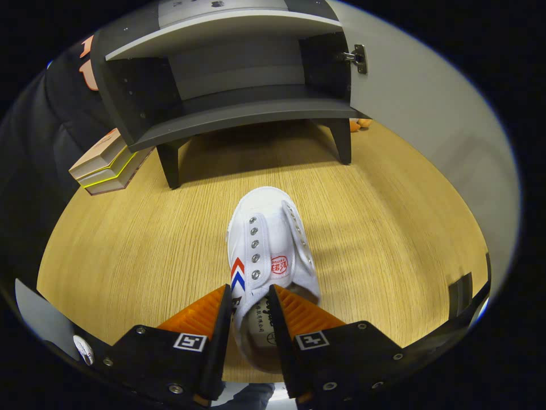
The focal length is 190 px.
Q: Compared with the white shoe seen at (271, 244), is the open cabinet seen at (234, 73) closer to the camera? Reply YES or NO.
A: NO
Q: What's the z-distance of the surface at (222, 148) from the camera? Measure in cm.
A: 36.0 centimetres
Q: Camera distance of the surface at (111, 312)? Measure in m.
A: 0.138 metres
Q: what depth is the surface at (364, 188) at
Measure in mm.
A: 249 millimetres
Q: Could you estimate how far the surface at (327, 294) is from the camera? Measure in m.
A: 0.158 metres
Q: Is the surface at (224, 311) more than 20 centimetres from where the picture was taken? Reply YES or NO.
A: NO
